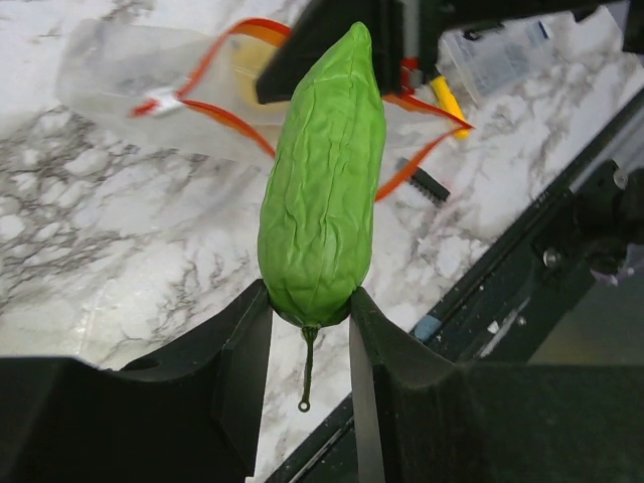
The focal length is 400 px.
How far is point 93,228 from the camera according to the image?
382 mm

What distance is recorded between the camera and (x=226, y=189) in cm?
42.1

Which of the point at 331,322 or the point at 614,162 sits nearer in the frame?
the point at 331,322

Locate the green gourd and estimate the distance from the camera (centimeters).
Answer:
(322, 171), 13.4 centimeters

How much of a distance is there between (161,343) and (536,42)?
0.59 m

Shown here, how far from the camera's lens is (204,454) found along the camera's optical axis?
7.0 cm

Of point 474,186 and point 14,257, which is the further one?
point 474,186

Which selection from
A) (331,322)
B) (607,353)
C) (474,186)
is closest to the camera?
(331,322)

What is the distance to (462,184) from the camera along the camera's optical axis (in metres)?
0.51

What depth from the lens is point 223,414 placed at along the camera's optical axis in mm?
81

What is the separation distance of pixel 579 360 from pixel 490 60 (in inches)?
16.73

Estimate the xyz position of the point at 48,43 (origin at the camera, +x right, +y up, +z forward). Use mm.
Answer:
(-268, 197, 378)

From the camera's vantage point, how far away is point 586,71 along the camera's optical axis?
0.58 metres

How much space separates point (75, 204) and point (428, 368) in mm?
407

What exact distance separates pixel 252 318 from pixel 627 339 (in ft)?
2.19

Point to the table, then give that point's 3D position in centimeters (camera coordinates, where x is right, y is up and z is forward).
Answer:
[92,231], at (-22.7, 1.4, 38.1)

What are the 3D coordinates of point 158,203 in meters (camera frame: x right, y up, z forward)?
(-0.170, 0.043, 0.401)

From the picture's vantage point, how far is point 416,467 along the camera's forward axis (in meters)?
0.05

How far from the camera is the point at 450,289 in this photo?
0.50m
